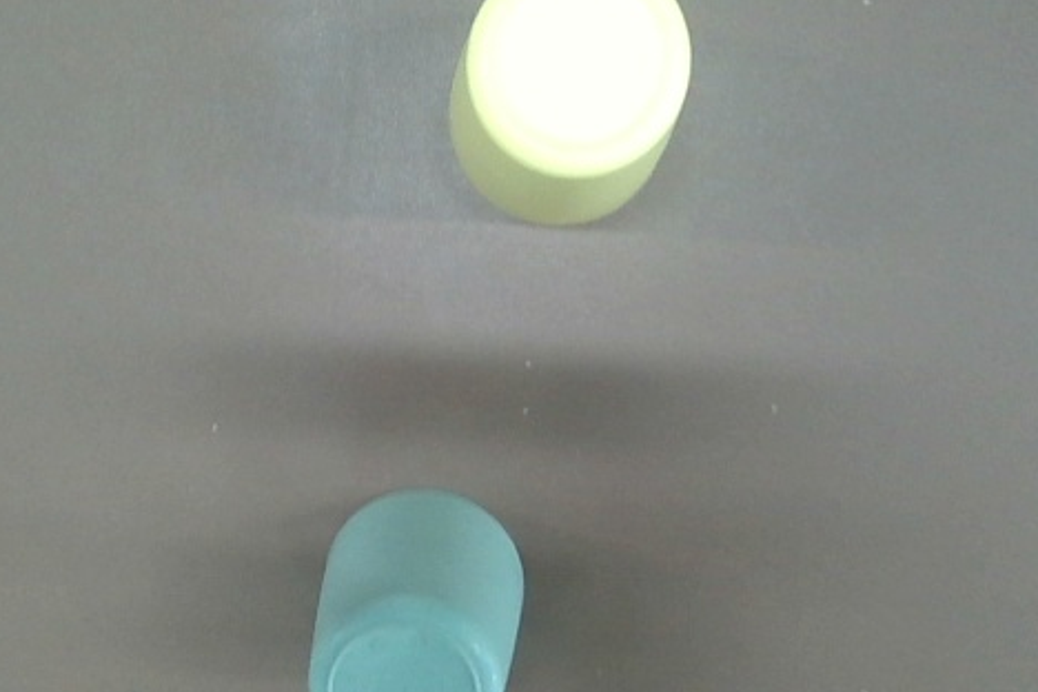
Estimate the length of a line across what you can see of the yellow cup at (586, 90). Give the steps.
Physical span ≈ 5.7 cm
Opposite edges: (462, 49), (677, 120)
Span in the image = √((677 − 462)² + (120 − 49)²) = 226 px
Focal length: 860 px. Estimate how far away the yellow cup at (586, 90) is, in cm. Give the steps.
Depth = focal length × physical span / span in the image = 860 × 5.7 / 226 = 21.7 cm
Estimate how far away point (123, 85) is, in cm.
29.7
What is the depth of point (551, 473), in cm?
31.3
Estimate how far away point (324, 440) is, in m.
0.316
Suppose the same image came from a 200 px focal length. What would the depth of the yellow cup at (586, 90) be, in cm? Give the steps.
Depth = focal length × physical span / span in the image = 200 × 5.7 / 226 = 5.0 cm
